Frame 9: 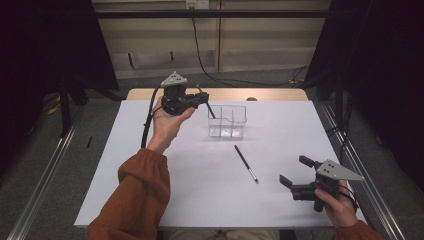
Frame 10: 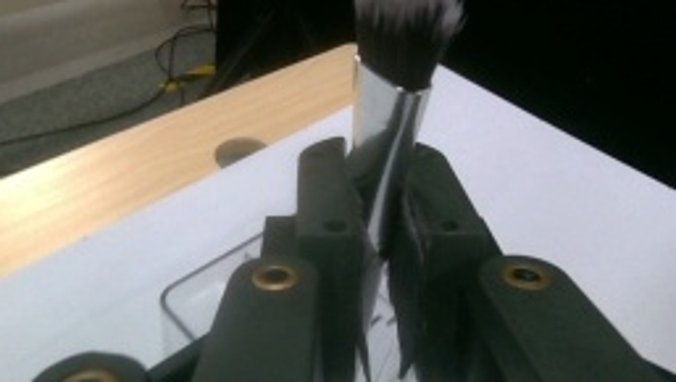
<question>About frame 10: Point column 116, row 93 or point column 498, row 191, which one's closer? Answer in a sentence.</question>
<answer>Between point column 498, row 191 and point column 116, row 93, the lens is nearest to point column 498, row 191.</answer>
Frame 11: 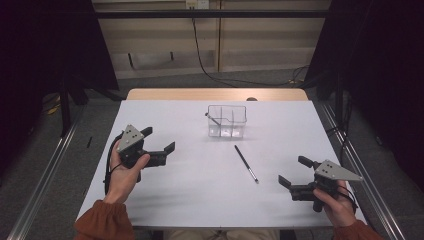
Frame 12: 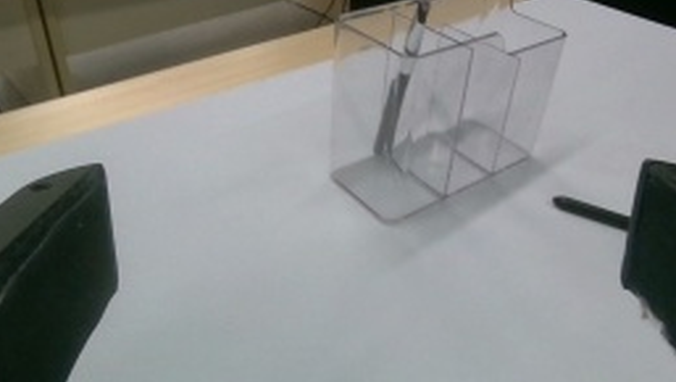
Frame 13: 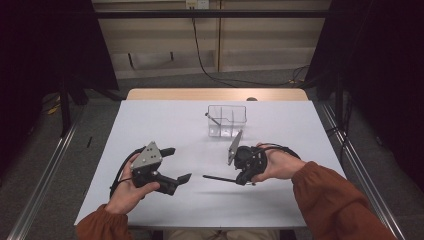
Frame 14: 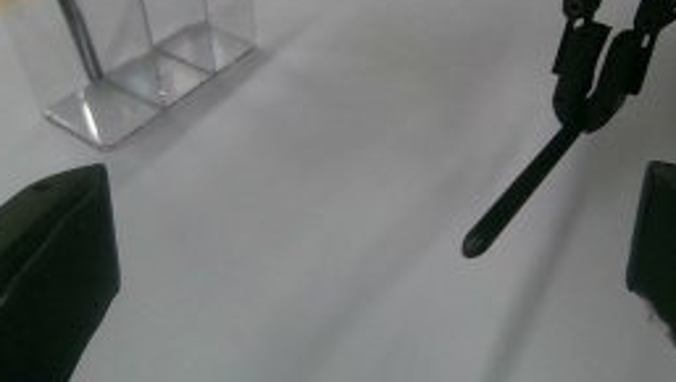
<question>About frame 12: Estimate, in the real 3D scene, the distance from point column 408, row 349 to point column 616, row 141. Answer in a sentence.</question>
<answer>Between point column 408, row 349 and point column 616, row 141, the distance is 23.8 centimetres.</answer>
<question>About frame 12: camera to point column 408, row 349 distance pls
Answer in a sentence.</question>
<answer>Measured from the camera, point column 408, row 349 is 25.4 centimetres away.</answer>
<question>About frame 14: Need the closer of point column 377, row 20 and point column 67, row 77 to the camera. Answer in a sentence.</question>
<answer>Depth-wise, of point column 377, row 20 and point column 67, row 77, the nearer is point column 67, row 77.</answer>
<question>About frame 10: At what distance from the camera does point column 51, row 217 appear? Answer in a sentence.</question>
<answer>From where the picture was taken, point column 51, row 217 is about 38.1 centimetres away.</answer>
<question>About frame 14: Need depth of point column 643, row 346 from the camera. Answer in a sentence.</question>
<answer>The camera's distance to point column 643, row 346 comes out to 22.8 centimetres.</answer>
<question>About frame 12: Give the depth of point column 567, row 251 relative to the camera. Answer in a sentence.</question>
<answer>Seen from the camera, point column 567, row 251 lies at a depth of 30.8 centimetres.</answer>
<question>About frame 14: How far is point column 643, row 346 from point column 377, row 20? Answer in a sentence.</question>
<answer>The distance separating point column 643, row 346 and point column 377, row 20 is roughly 26.0 centimetres.</answer>
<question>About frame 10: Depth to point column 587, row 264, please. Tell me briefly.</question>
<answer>Point column 587, row 264 is at a depth of 41.3 centimetres.</answer>
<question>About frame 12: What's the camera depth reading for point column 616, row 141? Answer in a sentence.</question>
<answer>Along the camera's viewing axis, point column 616, row 141 is 39.7 centimetres out.</answer>
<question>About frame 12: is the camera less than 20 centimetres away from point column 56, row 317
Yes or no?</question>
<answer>Yes</answer>
